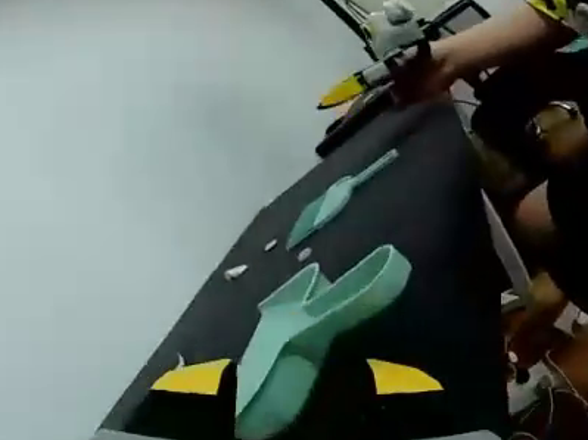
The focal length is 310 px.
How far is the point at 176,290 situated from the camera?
0.734m

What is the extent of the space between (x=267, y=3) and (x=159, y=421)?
2648 millimetres

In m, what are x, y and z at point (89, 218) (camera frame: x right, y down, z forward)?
(-0.509, -0.005, 0.656)

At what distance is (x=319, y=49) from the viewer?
2068 mm

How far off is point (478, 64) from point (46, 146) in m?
0.970

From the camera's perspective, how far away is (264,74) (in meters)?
1.492

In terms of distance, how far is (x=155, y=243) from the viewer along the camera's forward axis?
2.477 feet

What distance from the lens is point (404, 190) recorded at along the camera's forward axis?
28.2 centimetres

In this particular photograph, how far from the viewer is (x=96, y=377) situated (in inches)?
19.87

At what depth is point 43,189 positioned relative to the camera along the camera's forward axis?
23.35 inches

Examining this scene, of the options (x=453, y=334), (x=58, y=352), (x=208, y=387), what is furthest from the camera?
(x=58, y=352)

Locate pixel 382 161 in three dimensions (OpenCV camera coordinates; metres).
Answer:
(0.116, -0.078, 0.394)

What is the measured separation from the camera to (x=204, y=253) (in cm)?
83.9

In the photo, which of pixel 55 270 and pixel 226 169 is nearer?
pixel 55 270

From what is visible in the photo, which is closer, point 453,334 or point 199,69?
point 453,334

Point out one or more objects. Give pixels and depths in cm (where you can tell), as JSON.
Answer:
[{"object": "person", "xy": [584, 93]}, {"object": "black tabletop", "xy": [436, 224], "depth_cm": 19.7}, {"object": "teal dustpan", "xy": [326, 320]}]

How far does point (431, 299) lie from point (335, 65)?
7.599 feet

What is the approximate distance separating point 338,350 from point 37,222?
744 millimetres
